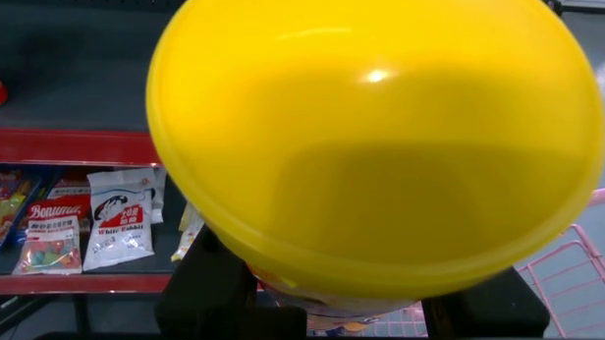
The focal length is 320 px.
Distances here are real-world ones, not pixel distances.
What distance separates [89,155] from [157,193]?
417mm

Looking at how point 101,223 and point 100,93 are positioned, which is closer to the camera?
point 100,93

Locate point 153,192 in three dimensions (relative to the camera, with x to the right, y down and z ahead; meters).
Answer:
(-0.345, 0.051, 0.747)

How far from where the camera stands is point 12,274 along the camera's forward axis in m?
0.653

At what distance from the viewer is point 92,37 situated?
47.7cm

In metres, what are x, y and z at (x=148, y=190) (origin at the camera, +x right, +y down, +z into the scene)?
(-0.352, 0.046, 0.737)

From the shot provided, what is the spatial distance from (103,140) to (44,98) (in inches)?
4.13

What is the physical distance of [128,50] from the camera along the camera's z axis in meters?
0.460

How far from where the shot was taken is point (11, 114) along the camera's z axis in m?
0.358

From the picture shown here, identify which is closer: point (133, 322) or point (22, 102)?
point (22, 102)

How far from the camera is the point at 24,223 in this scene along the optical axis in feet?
2.302

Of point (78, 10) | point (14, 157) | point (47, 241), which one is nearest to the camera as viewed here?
point (14, 157)

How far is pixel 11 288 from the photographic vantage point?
2.176 feet

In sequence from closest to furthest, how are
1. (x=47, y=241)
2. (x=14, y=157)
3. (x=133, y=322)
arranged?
1. (x=14, y=157)
2. (x=47, y=241)
3. (x=133, y=322)

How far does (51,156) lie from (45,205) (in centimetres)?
46.3

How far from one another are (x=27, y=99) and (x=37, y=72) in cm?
5.9

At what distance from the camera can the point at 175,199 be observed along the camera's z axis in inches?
30.51

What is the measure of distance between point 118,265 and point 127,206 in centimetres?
12.4

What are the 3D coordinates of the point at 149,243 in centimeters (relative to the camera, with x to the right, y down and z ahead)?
(-32.9, 15.8, 69.4)

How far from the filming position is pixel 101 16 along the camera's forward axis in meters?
0.525

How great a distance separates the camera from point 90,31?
19.21 inches

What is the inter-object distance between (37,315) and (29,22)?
0.889 meters

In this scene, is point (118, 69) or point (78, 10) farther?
point (78, 10)
